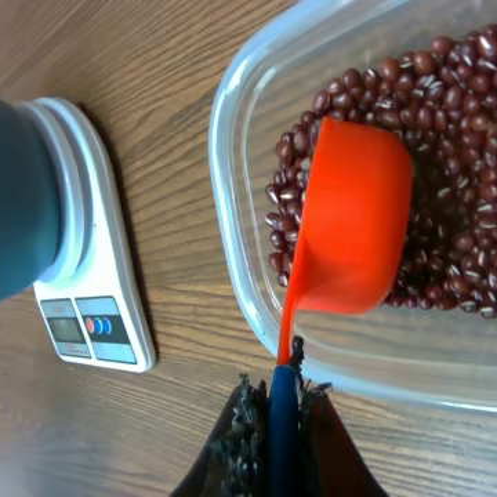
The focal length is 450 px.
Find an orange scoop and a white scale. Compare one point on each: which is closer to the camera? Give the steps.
Orange scoop: pixel (358, 200), depth ≈ 13.3 cm
White scale: pixel (84, 287), depth ≈ 34.9 cm
Depths: 13.3 < 34.9
Closer: orange scoop
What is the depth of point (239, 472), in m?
0.061
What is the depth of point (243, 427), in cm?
7.1
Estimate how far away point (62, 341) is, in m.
0.406
